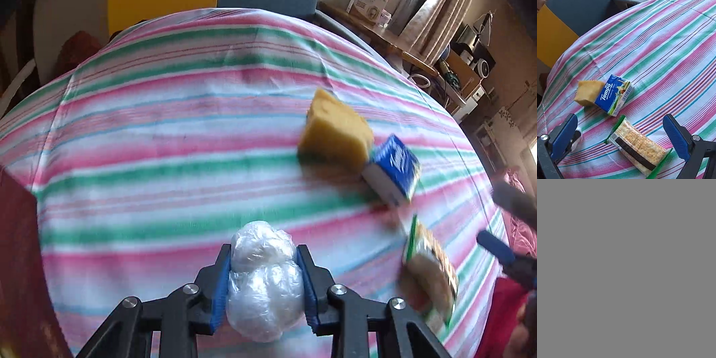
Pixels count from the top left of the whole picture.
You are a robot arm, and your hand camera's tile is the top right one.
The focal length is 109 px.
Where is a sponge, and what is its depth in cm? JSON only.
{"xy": [588, 92], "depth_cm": 24.1}
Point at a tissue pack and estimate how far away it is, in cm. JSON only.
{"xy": [614, 95], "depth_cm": 20.4}
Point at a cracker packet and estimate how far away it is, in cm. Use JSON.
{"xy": [638, 147], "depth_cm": 13.8}
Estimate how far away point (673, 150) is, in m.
0.13
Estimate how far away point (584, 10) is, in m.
0.63
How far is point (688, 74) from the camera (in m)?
0.17
